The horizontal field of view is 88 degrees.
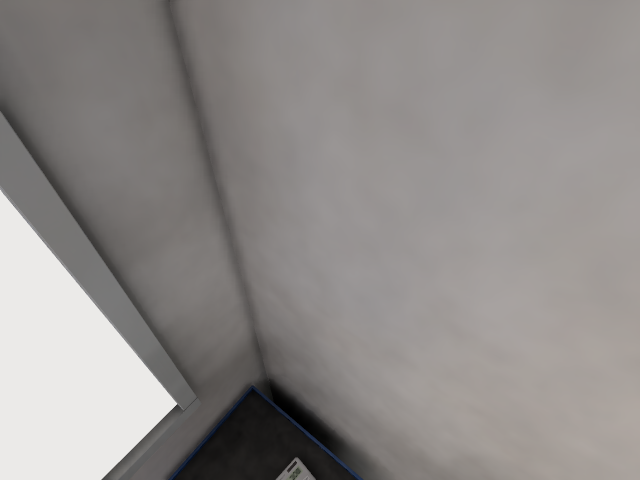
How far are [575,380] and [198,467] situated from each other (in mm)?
1005

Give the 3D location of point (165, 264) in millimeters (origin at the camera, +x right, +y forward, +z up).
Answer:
(-283, 605, -45)

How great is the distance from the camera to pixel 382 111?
32.9 cm

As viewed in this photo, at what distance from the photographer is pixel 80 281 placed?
45.7 centimetres

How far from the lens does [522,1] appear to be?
0.221 metres

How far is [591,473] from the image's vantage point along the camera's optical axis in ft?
1.458

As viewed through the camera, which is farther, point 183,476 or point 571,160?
point 183,476

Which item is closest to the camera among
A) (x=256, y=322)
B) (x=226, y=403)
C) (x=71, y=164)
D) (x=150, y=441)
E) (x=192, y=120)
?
(x=71, y=164)

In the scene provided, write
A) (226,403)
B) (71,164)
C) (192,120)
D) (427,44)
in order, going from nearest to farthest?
(427,44)
(71,164)
(192,120)
(226,403)

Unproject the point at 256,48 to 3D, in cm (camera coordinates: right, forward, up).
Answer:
(-7.3, 38.1, 22.1)

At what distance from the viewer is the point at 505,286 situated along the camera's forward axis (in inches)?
14.10

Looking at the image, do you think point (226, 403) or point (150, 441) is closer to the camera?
point (150, 441)

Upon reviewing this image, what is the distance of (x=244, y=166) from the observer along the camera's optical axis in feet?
1.747

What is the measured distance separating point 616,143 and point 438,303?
260 mm

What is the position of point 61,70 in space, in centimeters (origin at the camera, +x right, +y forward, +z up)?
(-28.7, 36.7, 18.8)

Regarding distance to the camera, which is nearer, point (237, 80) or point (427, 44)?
point (427, 44)

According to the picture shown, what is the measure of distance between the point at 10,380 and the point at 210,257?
34.8cm

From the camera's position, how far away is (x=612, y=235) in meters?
0.267

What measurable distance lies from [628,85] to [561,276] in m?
0.170

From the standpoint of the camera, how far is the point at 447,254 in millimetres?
382

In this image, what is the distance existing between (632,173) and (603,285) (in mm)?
109

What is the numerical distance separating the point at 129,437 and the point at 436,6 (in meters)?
0.926

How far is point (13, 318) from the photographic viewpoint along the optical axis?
432 millimetres
